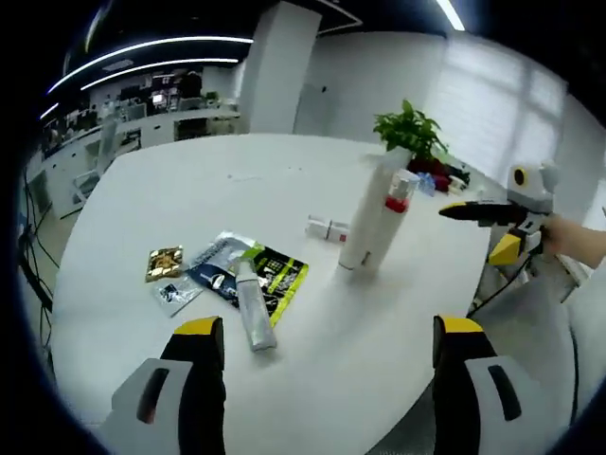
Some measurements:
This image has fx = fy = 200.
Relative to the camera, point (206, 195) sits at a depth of 0.390 m.
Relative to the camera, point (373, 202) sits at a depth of 0.210 m.
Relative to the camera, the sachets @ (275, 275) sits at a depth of 0.268 m.
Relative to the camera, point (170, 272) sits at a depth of 0.218 m.
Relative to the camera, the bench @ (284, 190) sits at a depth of 0.483 m.
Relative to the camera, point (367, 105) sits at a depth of 2.285 m.
